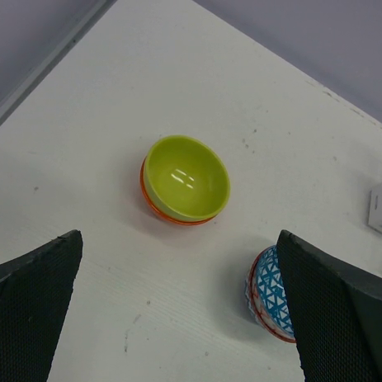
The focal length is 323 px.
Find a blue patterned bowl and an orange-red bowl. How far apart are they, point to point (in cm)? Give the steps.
Blue patterned bowl: at (269, 293), depth ~ 34.5 cm
Orange-red bowl: at (179, 222), depth ~ 37.6 cm
Offset in the image plane ~ 12.3 cm
Depth offset = 37.6 - 34.5 = 3.1 cm
Total distance = sqrt(offset in the image plane**2 + depth offset**2) = sqrt(12.3**2 + 3.1**2) = 12.7 cm
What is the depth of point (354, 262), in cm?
50.7
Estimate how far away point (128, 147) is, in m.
0.447
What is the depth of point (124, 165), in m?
0.435
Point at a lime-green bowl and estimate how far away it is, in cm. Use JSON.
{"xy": [186, 177], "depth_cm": 42.7}
